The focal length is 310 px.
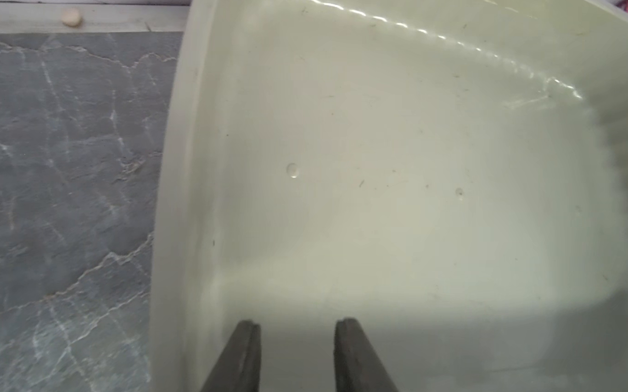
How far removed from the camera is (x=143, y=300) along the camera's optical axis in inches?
5.40

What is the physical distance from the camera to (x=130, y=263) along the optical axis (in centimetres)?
13.8

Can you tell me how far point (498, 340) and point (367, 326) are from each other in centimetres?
8.7

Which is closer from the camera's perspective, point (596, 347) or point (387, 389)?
point (387, 389)

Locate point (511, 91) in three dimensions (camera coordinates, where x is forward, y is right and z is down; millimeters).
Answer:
(245, 152, -77)

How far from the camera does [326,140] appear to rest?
0.175m

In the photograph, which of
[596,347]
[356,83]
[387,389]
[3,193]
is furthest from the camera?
[596,347]

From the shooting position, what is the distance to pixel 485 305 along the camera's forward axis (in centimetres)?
20.2

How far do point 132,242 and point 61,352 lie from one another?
0.149 feet

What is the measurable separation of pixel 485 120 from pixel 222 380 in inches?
9.11

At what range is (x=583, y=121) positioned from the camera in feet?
0.877

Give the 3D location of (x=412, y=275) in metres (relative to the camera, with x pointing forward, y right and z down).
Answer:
(0.186, 0.055, 0.041)

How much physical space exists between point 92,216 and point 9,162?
41 mm

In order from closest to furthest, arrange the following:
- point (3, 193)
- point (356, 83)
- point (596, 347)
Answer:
point (3, 193) → point (356, 83) → point (596, 347)

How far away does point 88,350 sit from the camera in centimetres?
12.7

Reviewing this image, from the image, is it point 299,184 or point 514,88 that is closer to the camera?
point 299,184

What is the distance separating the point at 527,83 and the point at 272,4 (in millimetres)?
212

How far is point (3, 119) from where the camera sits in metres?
0.127

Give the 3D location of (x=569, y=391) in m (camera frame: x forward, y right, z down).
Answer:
(0.218, 0.157, 0.112)

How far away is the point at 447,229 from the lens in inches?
7.78

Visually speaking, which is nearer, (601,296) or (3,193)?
(3,193)

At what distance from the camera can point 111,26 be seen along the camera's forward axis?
15.9 centimetres

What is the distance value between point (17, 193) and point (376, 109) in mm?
187
